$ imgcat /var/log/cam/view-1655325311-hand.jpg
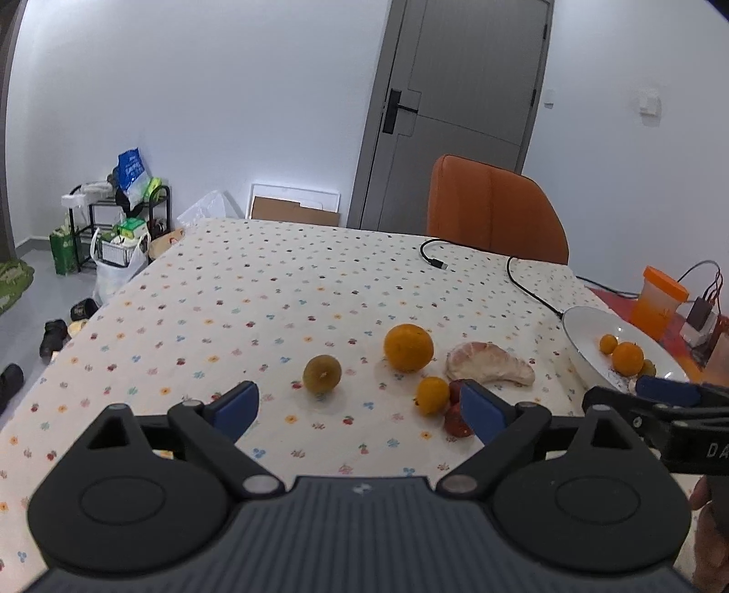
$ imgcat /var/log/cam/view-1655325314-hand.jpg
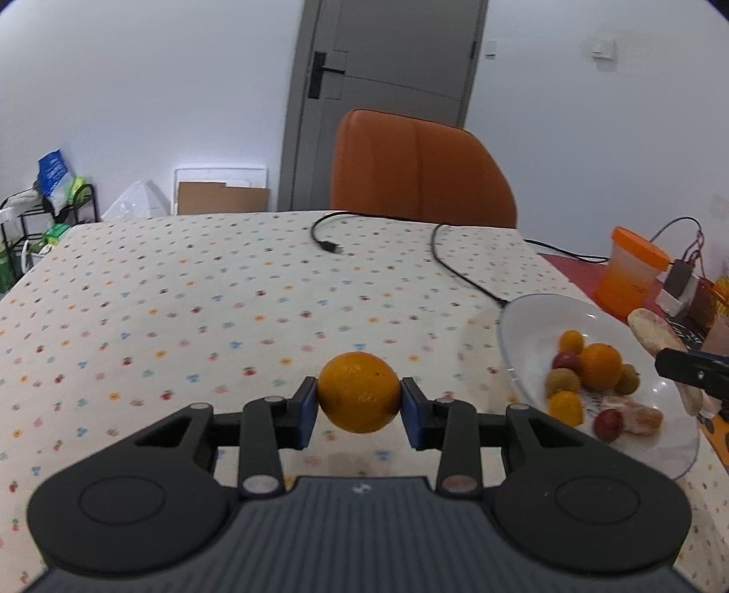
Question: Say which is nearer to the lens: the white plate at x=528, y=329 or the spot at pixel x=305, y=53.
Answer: white plate at x=528, y=329

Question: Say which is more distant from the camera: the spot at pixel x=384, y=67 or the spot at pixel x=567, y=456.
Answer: spot at pixel x=384, y=67

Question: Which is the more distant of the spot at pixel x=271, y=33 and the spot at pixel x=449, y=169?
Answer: spot at pixel x=271, y=33

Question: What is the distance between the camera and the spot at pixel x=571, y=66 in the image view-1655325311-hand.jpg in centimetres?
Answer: 111.4

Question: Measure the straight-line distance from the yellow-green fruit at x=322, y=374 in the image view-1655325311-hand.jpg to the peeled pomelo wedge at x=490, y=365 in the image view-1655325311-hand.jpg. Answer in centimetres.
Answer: 14.5

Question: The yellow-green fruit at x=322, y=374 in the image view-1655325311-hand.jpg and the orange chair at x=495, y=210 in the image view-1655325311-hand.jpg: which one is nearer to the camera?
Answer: yellow-green fruit

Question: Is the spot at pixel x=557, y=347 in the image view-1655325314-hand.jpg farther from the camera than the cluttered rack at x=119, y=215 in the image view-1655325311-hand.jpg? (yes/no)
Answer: no

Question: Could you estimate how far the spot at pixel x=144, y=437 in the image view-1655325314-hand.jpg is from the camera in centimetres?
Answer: 7.0

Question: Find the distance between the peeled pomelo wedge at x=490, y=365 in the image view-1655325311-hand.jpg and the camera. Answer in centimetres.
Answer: 27.3

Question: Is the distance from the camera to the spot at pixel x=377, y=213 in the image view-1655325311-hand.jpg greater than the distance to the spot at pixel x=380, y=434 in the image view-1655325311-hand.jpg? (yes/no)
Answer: yes

